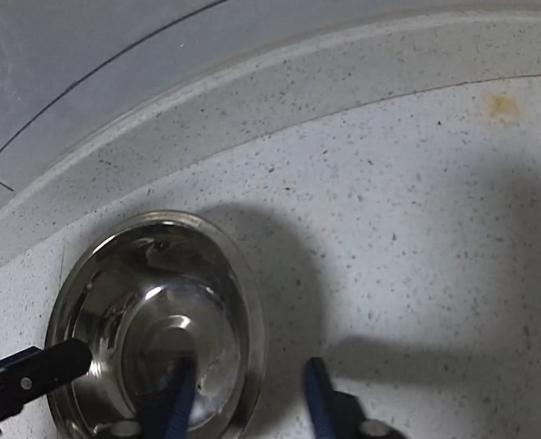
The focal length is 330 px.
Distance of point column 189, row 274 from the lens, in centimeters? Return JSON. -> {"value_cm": 15.4}
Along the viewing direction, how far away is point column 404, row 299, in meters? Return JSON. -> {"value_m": 0.124}
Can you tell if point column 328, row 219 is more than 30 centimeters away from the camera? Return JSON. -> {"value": false}
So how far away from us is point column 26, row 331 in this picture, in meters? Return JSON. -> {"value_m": 0.193}
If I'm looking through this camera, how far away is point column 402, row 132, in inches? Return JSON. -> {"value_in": 6.4}
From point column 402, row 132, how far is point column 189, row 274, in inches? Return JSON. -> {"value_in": 5.1}
